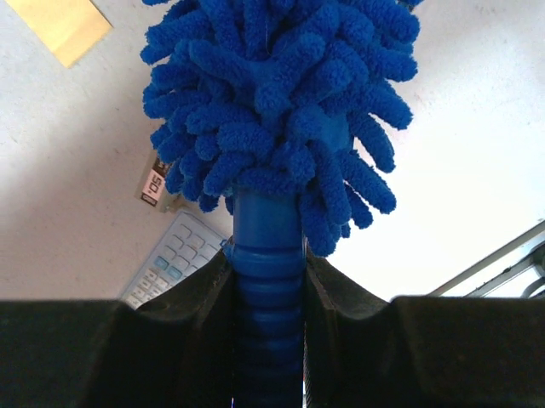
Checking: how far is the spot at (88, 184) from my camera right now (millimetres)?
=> Somewhere near 279 mm.
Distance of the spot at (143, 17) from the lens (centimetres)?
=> About 26.6 cm from the camera.
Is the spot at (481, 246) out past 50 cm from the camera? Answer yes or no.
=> No.
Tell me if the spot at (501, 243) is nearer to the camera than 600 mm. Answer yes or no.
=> Yes.
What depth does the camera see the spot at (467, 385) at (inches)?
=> Close to 1.2 in.
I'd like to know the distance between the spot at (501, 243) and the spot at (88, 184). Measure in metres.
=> Best guess: 0.336 m.
